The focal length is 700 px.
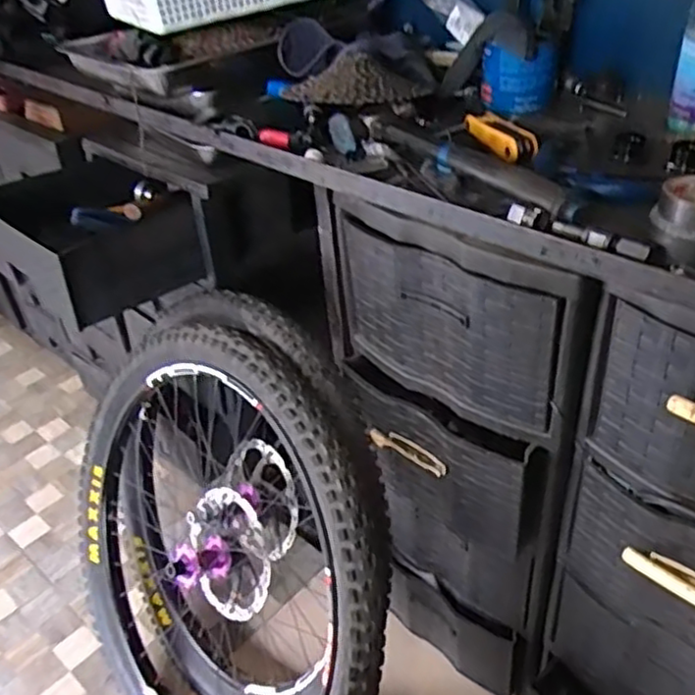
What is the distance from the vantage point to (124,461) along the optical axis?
122.6 centimetres

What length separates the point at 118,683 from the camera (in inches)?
47.58

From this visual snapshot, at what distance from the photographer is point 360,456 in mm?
875

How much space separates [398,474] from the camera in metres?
0.95

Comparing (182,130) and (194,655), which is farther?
(194,655)

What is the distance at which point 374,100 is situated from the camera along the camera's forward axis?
2.770 feet

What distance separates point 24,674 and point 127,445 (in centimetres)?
45.4

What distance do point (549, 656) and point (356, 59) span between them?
872mm

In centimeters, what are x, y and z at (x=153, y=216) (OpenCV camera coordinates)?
(-28.4, -19.2, 105.0)

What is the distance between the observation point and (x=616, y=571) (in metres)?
0.78

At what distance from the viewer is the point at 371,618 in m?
0.79

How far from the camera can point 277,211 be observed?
3.828 feet

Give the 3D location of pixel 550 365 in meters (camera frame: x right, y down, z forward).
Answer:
(0.211, 0.019, 0.715)

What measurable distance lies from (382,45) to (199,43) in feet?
0.81

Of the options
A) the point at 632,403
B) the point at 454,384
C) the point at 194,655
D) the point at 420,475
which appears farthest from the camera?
the point at 194,655

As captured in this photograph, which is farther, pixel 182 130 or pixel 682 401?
pixel 182 130

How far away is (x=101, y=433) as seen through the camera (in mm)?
1193

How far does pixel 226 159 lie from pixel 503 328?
56.2cm

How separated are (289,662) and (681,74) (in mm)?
1017

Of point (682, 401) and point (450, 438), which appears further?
point (450, 438)

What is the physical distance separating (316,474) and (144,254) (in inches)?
17.42

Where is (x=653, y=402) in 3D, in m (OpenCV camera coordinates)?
(0.291, 0.053, 0.649)

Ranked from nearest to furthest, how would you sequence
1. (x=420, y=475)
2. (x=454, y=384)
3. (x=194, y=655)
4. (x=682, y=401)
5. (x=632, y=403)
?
(x=682, y=401)
(x=632, y=403)
(x=454, y=384)
(x=420, y=475)
(x=194, y=655)
